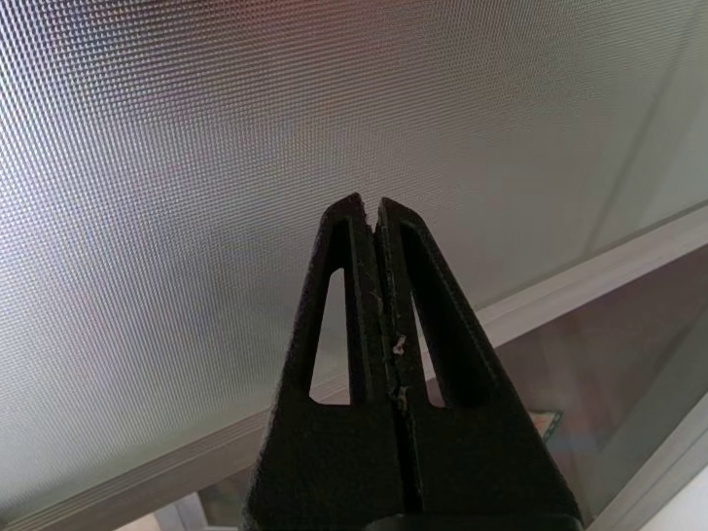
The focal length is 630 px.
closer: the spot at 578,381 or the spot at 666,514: spot at 578,381
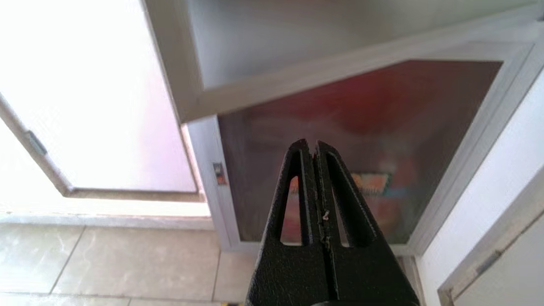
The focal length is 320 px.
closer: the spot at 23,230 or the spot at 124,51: spot at 124,51
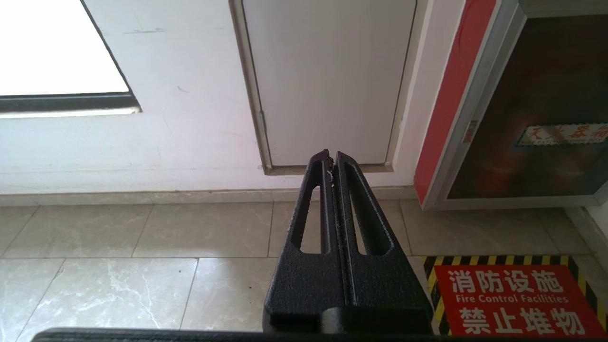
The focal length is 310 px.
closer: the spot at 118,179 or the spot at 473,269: spot at 473,269
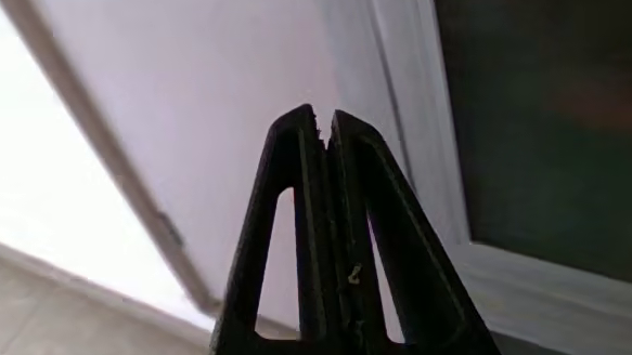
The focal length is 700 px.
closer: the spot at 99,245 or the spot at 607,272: spot at 607,272
